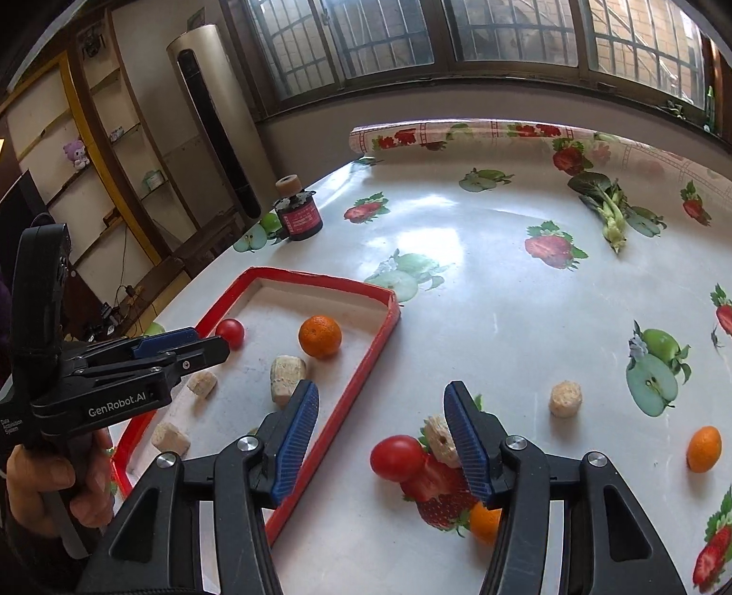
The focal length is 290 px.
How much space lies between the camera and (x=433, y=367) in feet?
0.719

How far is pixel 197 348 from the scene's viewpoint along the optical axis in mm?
160

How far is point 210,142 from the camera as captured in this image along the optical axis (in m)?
1.506

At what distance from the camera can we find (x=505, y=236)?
30.5cm

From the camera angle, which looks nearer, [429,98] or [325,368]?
[325,368]

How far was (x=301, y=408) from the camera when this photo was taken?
99 millimetres

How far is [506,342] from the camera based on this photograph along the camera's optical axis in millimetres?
214

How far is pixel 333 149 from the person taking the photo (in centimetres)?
162.9

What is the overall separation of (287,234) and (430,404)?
1.063 feet

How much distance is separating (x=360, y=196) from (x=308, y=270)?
0.626 ft

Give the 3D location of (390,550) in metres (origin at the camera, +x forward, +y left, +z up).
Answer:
(0.130, -0.013, -0.156)

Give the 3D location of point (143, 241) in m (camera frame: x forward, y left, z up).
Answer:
(1.581, 1.551, 0.406)

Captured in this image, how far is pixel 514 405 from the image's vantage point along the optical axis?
0.581 feet

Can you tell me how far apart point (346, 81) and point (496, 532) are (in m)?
1.868

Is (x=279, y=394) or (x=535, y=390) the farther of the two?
(x=279, y=394)

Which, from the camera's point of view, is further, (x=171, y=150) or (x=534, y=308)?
(x=171, y=150)

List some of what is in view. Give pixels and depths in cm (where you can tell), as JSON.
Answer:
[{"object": "red-rimmed tray", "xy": [368, 362], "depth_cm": 21.2}, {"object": "dark jar", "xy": [299, 212], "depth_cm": 39.2}, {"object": "bok choy", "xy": [610, 208], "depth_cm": 26.6}, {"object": "red tomato", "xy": [230, 334]}]

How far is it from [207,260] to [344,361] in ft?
5.130
